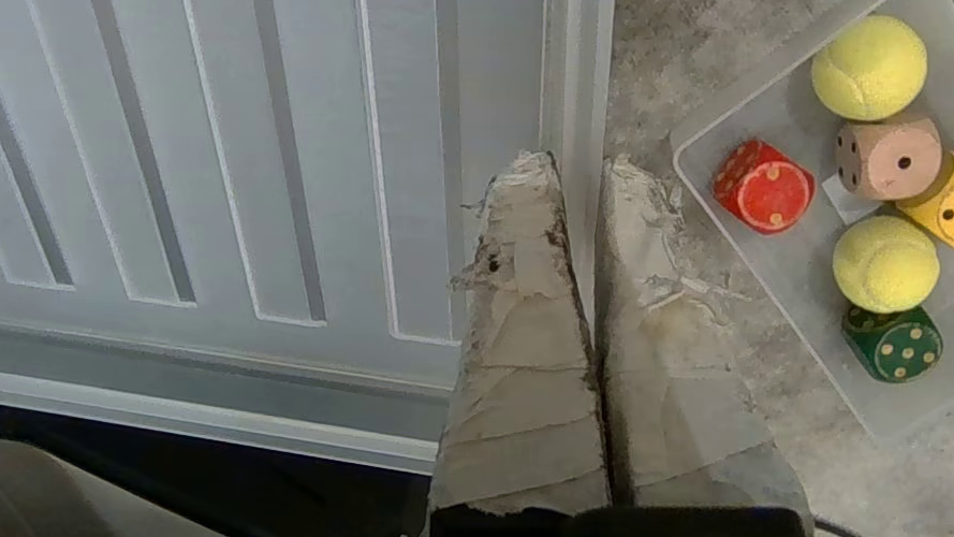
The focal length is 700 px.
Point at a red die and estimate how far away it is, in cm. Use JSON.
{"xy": [764, 186], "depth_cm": 43.7}
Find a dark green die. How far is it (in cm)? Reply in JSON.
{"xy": [893, 338], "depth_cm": 47.3}
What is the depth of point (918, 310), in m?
0.47
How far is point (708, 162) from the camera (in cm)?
48.2
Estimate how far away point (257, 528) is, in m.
0.30
